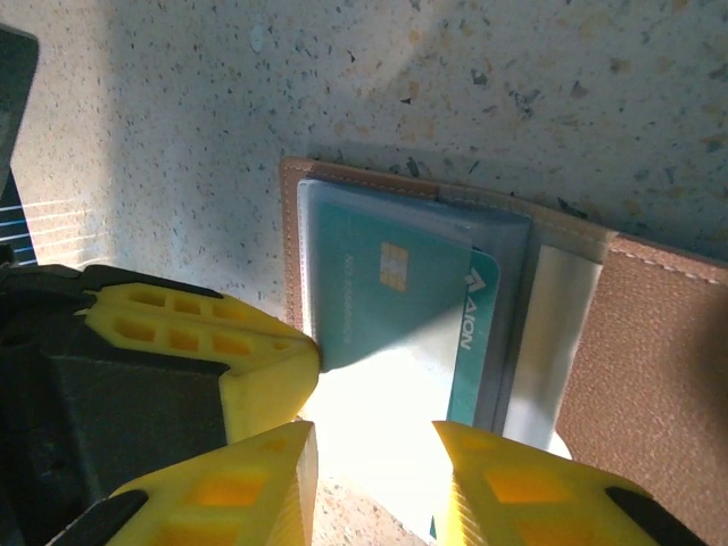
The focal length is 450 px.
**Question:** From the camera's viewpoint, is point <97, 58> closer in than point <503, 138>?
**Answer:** no

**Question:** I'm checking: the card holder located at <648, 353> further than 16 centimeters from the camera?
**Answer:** no

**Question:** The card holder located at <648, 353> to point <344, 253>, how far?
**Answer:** Around 7.2 centimeters.

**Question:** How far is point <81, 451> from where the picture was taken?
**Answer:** 9.8 centimeters.

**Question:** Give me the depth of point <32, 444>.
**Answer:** 9.8 centimeters or so.

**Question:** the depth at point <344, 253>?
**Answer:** Point <344, 253> sits about 11.9 centimeters away.

